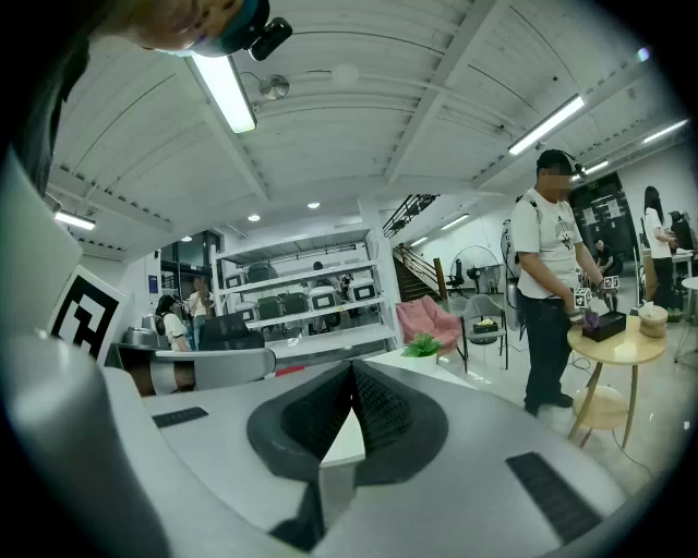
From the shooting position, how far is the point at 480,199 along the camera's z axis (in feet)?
11.62

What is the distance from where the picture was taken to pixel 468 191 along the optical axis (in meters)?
2.77

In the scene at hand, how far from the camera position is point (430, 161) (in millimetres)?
2193

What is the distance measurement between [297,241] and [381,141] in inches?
65.76

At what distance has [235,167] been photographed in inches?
61.85

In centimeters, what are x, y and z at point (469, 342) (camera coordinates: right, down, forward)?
(182.0, 99.2, 213.6)

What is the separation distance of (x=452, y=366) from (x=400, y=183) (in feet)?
9.60

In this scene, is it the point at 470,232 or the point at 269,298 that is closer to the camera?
the point at 269,298

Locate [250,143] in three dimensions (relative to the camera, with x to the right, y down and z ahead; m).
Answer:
(-1.108, -1.480, 1.314)

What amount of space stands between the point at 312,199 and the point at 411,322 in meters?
2.33

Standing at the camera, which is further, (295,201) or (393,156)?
(295,201)

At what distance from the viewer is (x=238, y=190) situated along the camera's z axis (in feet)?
6.54

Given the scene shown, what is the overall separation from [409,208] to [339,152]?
475.6cm

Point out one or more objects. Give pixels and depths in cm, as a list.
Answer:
- plant (422, 344): 62.7 cm

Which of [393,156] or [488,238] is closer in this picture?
[393,156]

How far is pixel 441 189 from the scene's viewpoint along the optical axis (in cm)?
268.0

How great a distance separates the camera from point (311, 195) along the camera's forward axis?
238.1 centimetres

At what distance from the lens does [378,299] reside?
5.960 ft
